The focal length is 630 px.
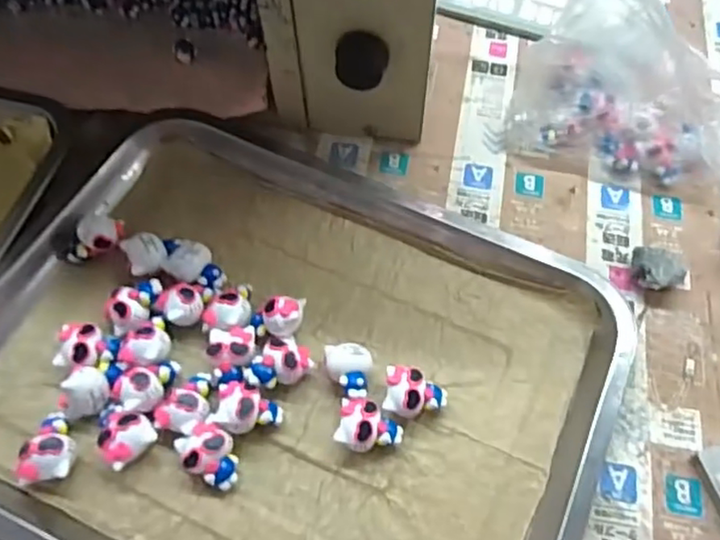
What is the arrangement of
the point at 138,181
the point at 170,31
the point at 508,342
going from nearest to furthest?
the point at 508,342
the point at 138,181
the point at 170,31

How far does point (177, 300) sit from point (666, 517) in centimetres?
28.9

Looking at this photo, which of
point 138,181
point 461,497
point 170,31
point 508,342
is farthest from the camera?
point 170,31

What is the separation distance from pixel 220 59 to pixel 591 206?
0.945 ft

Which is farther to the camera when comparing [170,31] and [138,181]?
[170,31]

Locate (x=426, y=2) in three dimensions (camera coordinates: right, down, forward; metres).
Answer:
(0.037, -0.146, 0.338)

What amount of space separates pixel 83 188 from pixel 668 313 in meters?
0.375

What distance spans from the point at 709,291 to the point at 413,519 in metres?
0.235

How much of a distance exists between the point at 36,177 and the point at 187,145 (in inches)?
3.70

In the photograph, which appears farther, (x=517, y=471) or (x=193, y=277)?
(x=193, y=277)

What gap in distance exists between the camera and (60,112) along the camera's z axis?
0.436 meters

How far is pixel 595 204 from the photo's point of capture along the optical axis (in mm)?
416

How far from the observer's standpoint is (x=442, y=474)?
1.096 ft

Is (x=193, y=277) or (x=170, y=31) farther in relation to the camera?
(x=170, y=31)

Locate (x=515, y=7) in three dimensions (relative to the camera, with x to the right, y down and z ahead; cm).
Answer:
(12.7, -21.3, 49.5)

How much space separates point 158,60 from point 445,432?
333 millimetres

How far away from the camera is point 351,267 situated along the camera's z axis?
39.3cm

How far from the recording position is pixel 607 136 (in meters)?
0.434

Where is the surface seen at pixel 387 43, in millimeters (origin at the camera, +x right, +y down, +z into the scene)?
(17, -135, 369)

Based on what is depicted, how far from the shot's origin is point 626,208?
416 millimetres

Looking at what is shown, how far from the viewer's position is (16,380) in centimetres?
36.5

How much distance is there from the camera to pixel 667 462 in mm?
337

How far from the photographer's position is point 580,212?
1.358 ft
